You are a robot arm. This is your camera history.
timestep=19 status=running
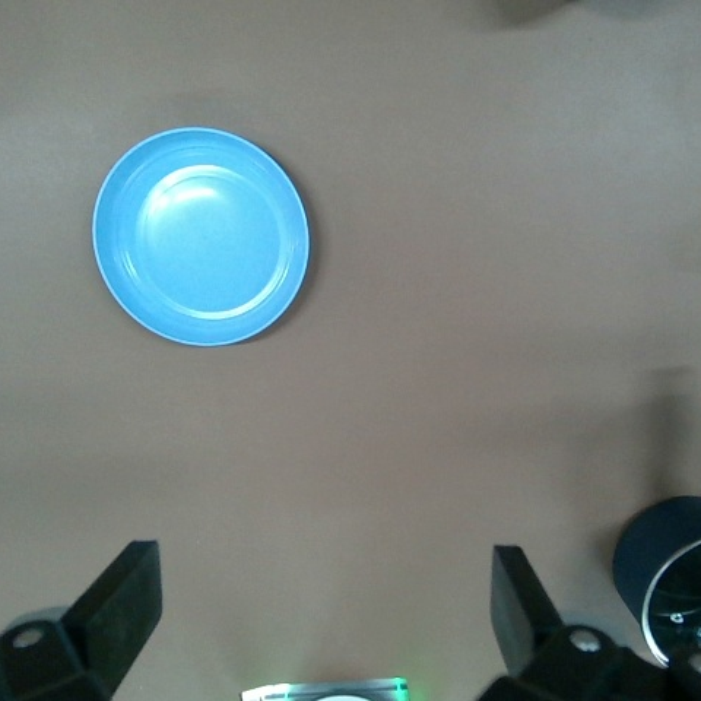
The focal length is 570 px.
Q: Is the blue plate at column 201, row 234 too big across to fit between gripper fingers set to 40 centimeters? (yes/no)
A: No.
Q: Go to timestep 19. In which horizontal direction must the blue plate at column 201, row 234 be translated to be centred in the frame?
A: Right.
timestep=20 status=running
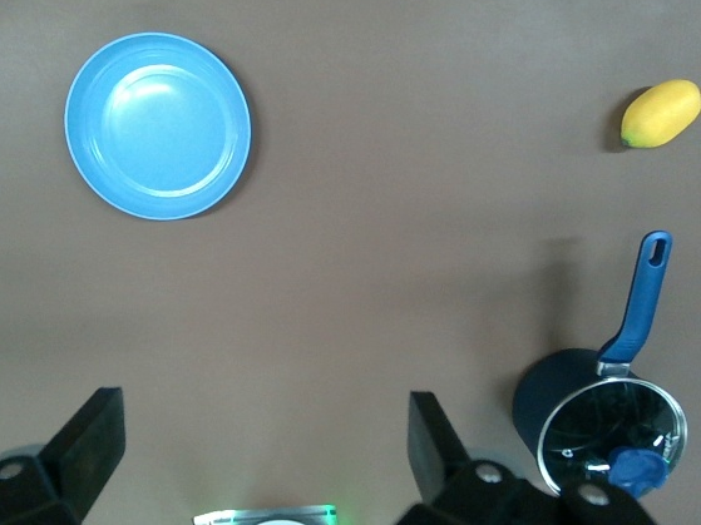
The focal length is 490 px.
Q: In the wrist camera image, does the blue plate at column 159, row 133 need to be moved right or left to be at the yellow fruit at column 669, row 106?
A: Right.
